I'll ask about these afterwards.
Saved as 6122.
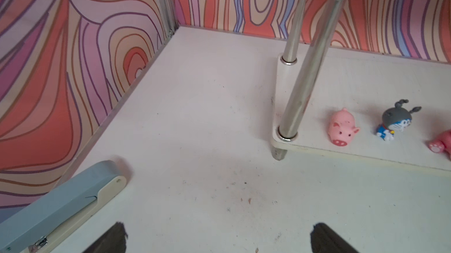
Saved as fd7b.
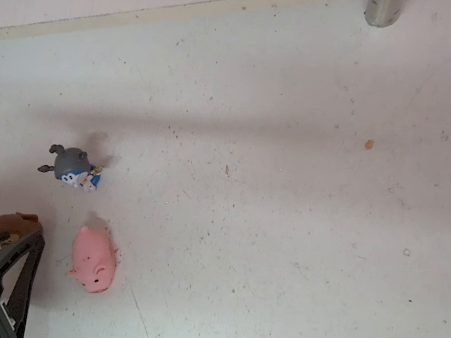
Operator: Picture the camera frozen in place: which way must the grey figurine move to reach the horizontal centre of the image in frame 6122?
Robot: Left.
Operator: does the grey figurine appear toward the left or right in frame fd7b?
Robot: Left.
